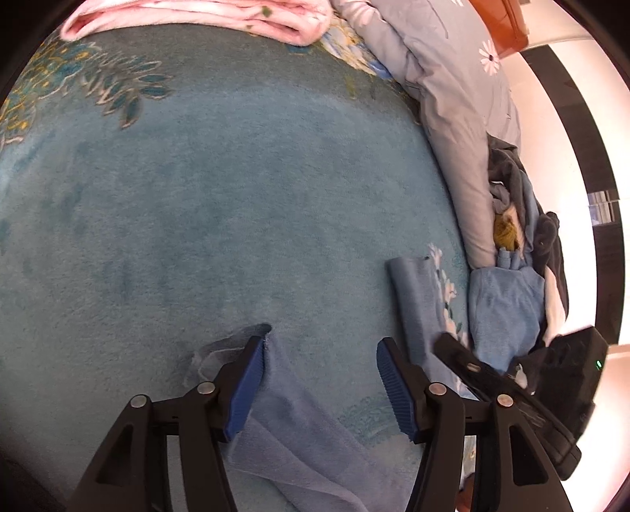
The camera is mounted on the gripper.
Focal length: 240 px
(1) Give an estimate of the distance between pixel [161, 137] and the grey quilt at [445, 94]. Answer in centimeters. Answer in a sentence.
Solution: Taking depth into account, pixel [161, 137] and the grey quilt at [445, 94] are 35.3cm apart.
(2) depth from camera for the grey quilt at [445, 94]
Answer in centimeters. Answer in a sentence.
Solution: The camera is separated from the grey quilt at [445, 94] by 24.0cm.
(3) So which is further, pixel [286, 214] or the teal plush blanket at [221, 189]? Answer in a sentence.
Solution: In terms of distance to the camera, between pixel [286, 214] and the teal plush blanket at [221, 189] the larger belongs to pixel [286, 214].
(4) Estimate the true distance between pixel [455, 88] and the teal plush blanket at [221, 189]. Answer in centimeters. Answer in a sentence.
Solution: The distance separating pixel [455, 88] and the teal plush blanket at [221, 189] is roughly 35.4cm.
